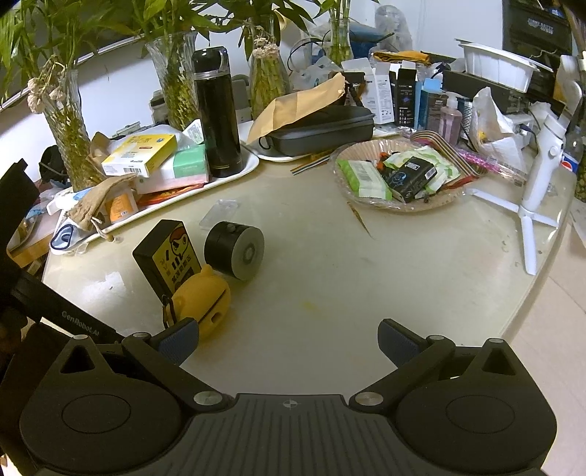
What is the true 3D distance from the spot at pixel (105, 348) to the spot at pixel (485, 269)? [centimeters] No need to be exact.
38 cm
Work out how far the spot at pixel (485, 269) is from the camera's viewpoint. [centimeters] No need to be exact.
29 cm
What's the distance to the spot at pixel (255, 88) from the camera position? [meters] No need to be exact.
0.59 m
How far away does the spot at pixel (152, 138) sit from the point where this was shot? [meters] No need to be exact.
0.42 m
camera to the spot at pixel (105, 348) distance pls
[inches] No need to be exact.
3 in
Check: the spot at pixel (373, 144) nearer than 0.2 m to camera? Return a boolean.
false
